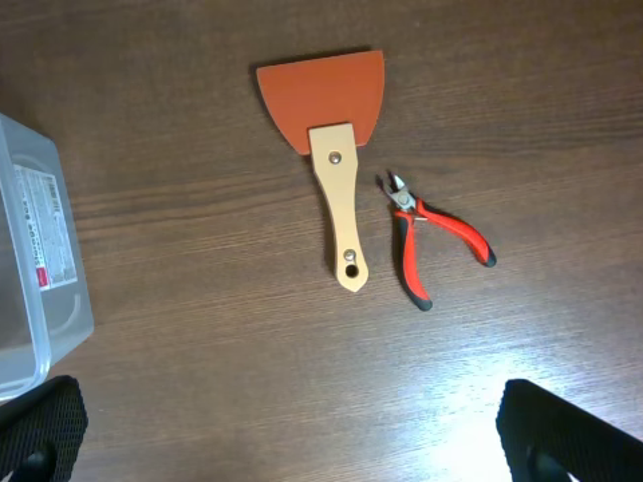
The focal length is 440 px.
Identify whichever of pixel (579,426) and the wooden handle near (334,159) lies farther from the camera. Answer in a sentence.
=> In this photo, of pixel (579,426) and the wooden handle near (334,159), the more distant one is the wooden handle near (334,159).
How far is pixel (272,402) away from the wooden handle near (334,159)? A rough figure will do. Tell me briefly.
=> Straight-line distance, pixel (272,402) to the wooden handle near (334,159): 20 centimetres.
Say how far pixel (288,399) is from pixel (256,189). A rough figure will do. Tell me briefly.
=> Pixel (288,399) and pixel (256,189) are 17 centimetres apart.
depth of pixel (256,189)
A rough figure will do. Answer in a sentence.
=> Relative to the camera, pixel (256,189) sits at a depth of 35 centimetres.
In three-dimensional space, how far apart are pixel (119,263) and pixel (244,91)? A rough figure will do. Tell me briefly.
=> The straight-line distance between pixel (119,263) and pixel (244,91) is 17 centimetres.
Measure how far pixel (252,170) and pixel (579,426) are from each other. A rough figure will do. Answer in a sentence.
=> The segment joining pixel (252,170) and pixel (579,426) has a length of 30 centimetres.
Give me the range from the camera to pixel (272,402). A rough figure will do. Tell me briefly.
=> Pixel (272,402) lies at roughly 36 centimetres from the camera.
